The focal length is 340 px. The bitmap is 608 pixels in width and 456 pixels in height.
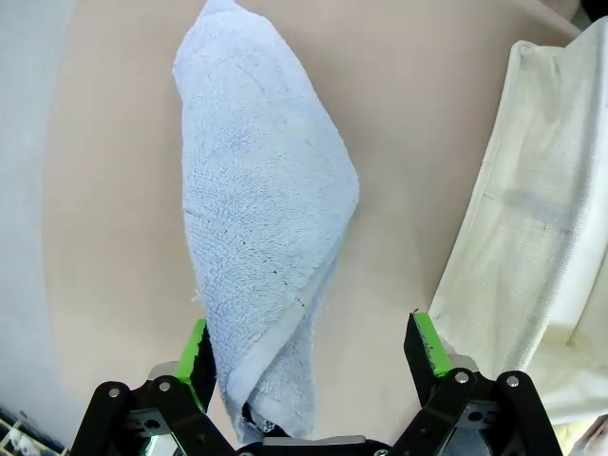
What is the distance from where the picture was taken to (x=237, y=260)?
0.438 feet

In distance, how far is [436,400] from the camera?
0.09 meters

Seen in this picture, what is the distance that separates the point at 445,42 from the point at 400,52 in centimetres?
4.0

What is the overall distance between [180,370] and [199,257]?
5.0 centimetres

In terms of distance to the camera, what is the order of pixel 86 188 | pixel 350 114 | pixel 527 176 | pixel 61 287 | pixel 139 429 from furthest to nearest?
pixel 61 287
pixel 86 188
pixel 350 114
pixel 527 176
pixel 139 429

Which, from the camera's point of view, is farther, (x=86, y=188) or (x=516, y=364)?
(x=86, y=188)

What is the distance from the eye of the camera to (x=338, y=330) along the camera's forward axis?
0.31 m

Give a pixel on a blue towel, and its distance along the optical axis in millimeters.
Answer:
(267, 218), 142 millimeters

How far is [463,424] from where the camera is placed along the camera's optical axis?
0.286ft

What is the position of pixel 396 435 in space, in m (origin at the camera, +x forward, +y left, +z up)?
(0.357, -0.115, -0.249)

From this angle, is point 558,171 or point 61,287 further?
point 61,287

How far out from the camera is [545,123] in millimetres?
180

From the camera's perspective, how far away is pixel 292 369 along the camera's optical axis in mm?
117

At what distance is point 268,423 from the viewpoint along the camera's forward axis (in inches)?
4.22

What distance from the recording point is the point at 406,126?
0.25 metres

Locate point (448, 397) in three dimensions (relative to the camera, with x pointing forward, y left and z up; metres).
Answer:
(0.085, -0.042, -0.048)

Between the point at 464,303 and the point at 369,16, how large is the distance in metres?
0.23

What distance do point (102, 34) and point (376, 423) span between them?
0.49 meters
